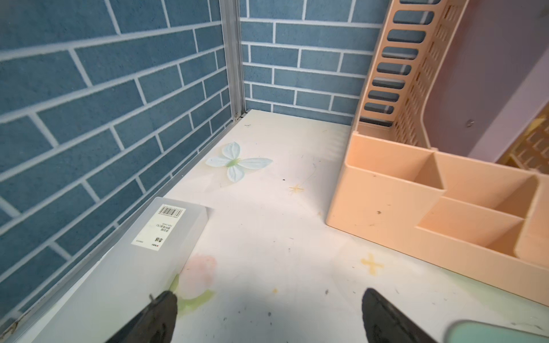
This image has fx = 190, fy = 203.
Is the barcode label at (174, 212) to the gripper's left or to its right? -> Left.
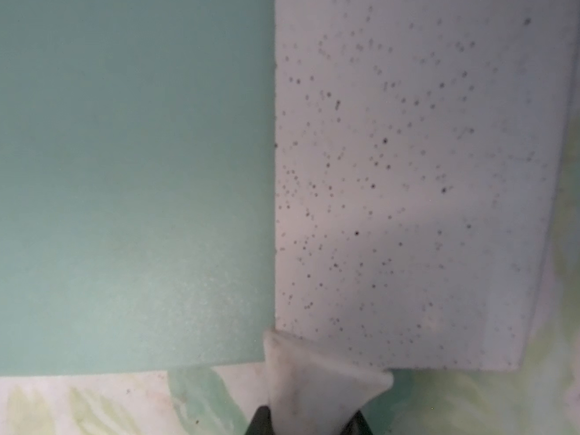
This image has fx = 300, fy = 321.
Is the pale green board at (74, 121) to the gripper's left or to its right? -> Left.
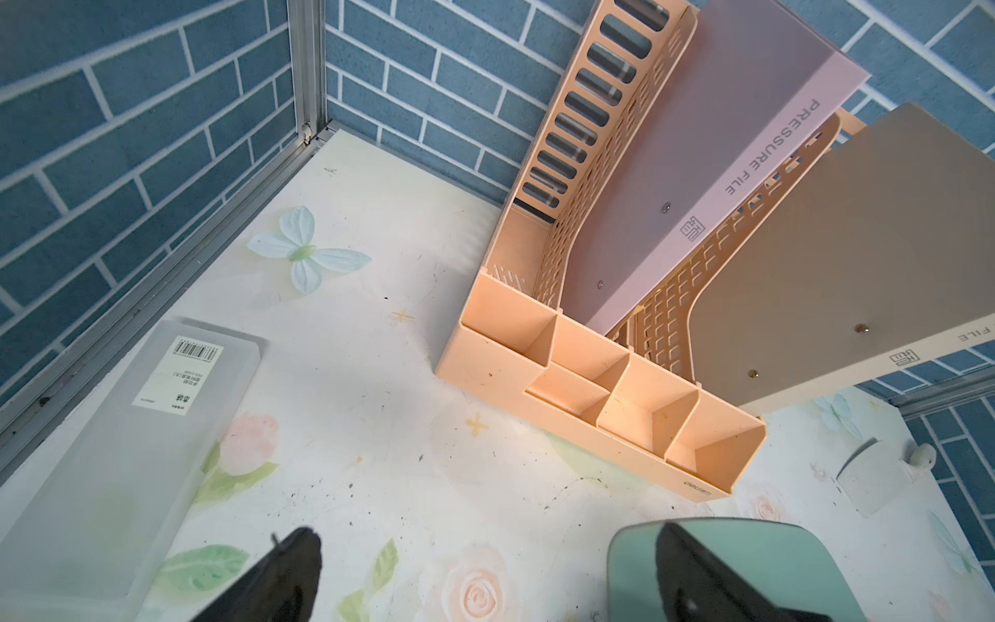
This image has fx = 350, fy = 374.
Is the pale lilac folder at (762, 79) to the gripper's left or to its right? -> Right.
